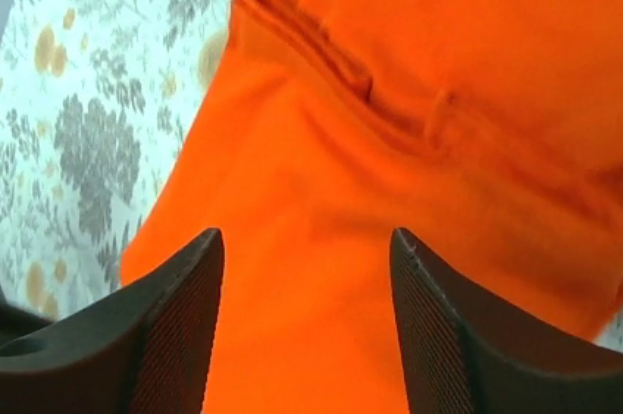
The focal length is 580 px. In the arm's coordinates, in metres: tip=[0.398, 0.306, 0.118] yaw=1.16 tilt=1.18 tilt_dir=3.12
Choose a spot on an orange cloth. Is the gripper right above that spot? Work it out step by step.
Orange cloth: pixel (504, 50)
Where the gripper would land: (468, 245)
Error right in the picture ≈ 0.014 m
Error up in the picture ≈ 0.073 m
Picture right, in the arm's axes = (cos(yaw), sin(yaw)) = (cos(1.16), sin(1.16)) = (0.399, 0.917)
Picture up, in the arm's axes = (-sin(yaw), cos(yaw)) = (-0.917, 0.399)
Move = error right × picture right + error up × picture up = 0.014 × (0.399, 0.917) + 0.073 × (-0.917, 0.399) = (-0.061, 0.042) m
Target = tip + move = (0.398, 0.306) + (-0.061, 0.042) = (0.337, 0.348) m
Distance to move = √((-0.061)² + 0.042²) = 0.074 m
Lined up (within 0.02 m)? 0.074 ≥ 0.02, so no
